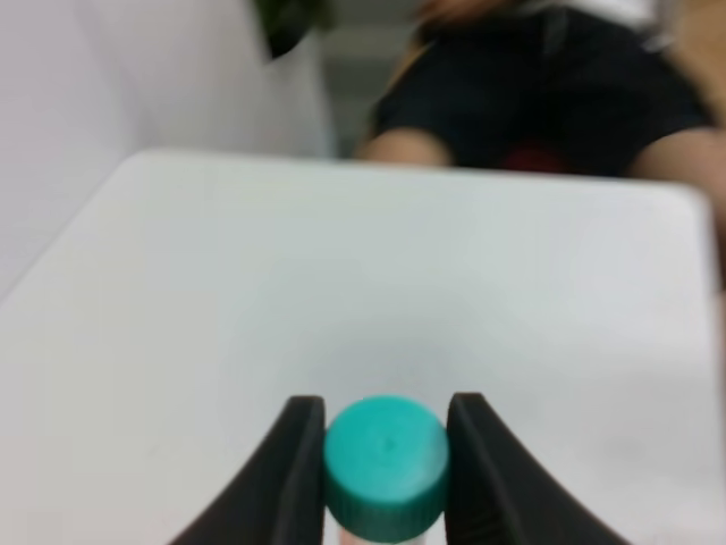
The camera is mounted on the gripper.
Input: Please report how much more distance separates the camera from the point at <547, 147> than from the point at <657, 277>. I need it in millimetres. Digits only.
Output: 552
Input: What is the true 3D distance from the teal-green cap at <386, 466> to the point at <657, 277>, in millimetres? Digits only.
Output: 498
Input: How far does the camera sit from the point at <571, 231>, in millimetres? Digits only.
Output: 600
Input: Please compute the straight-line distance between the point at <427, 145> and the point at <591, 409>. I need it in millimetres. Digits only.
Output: 580
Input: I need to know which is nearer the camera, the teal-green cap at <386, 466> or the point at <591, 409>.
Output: teal-green cap at <386, 466>
